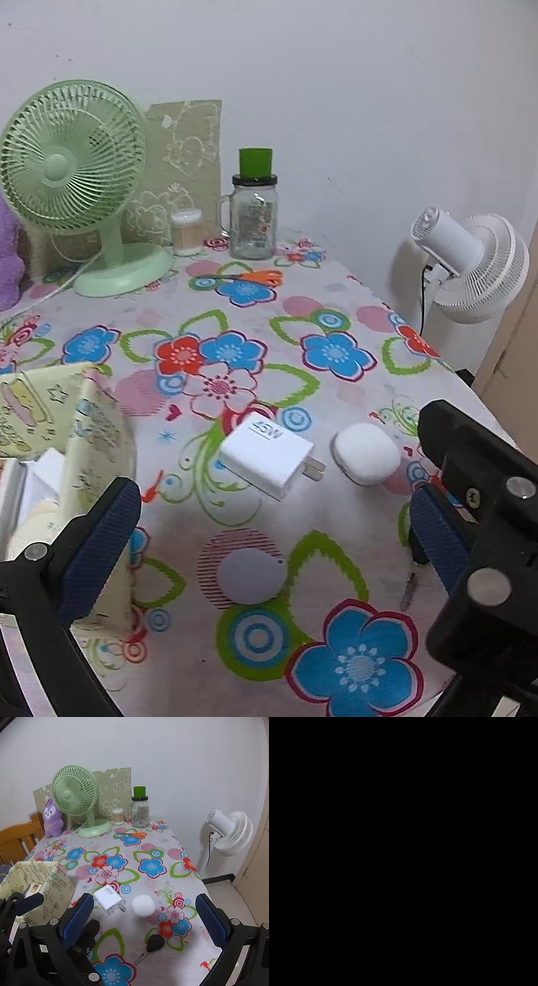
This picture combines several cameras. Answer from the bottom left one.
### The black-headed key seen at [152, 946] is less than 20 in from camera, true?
yes

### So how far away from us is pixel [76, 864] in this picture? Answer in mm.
392 mm, roughly.

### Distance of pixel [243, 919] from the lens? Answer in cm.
Roughly 71.5 cm.

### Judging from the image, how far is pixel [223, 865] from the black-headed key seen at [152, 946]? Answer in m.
~1.128 m

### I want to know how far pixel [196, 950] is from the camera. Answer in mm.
Looks like 160 mm.

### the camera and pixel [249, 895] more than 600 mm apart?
yes

